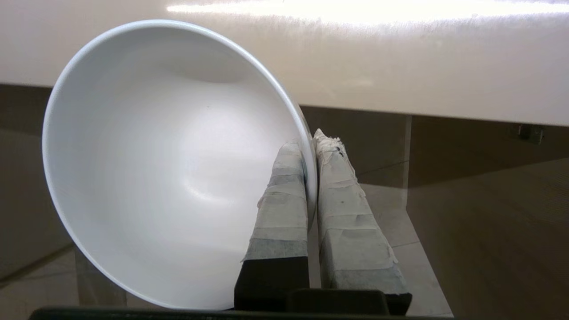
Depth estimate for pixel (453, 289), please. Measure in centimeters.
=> 56.4 cm
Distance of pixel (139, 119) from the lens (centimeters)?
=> 15.5 cm
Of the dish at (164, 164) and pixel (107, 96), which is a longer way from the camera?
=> The dish at (164, 164)
